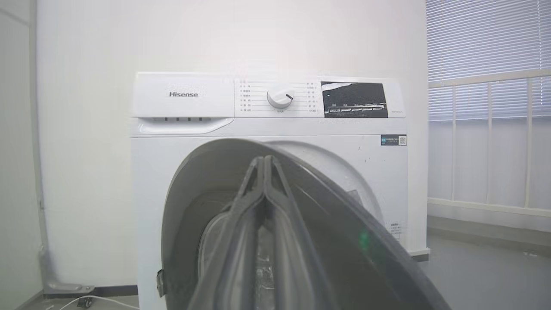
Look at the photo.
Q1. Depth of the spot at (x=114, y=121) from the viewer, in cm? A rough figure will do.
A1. Roughly 92 cm from the viewpoint.

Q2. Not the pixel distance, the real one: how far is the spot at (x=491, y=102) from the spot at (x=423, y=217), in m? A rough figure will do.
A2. Roughly 1.04 m in a straight line.

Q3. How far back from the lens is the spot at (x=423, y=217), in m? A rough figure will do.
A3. Roughly 1.18 m from the viewpoint.

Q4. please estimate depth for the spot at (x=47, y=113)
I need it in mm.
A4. 874 mm from the camera.

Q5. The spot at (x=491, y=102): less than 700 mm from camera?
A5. No.

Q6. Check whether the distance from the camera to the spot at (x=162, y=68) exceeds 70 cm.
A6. Yes.

